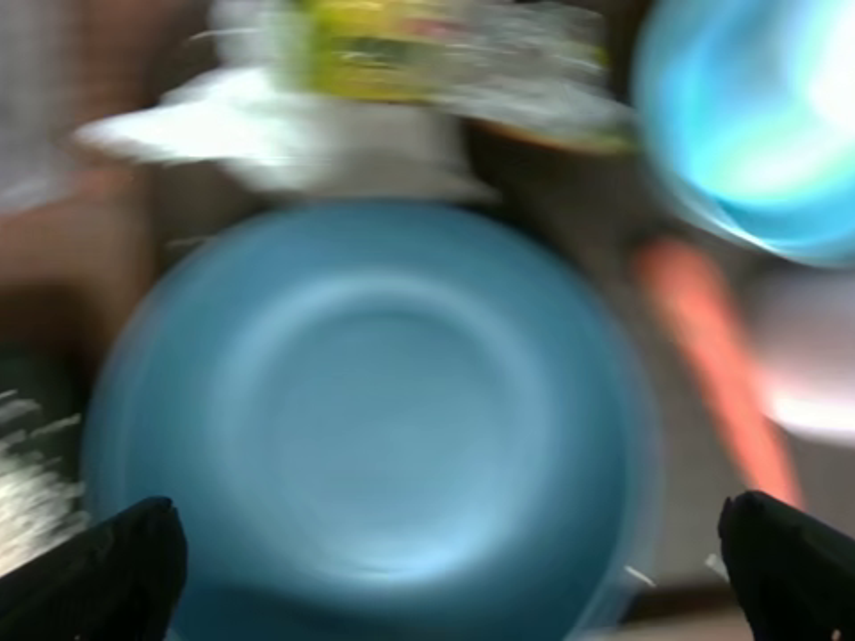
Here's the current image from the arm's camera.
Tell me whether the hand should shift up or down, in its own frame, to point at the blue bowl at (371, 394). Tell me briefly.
The gripper should go down.

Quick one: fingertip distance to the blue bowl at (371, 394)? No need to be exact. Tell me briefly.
It's 17 centimeters.

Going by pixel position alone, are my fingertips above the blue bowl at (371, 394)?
No.

